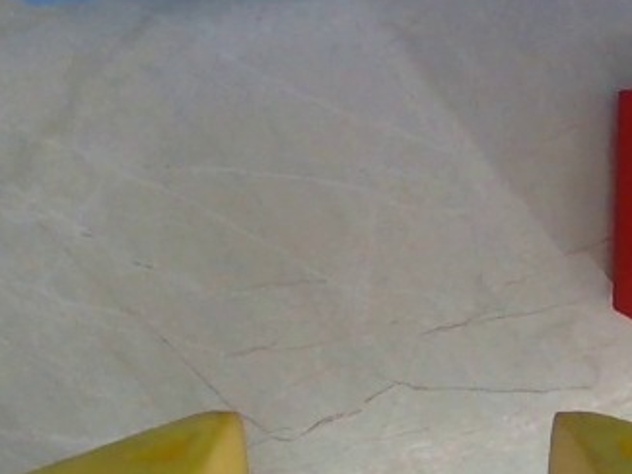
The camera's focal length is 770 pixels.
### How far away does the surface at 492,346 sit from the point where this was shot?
I'd say 8.6 inches.

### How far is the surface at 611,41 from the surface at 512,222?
Approximately 2.3 inches.

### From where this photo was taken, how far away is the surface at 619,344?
Somewhere near 8.8 inches.

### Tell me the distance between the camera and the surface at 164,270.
I'd estimate 8.0 inches.

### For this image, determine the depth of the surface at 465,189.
The camera is 8.2 inches from the surface at 465,189.

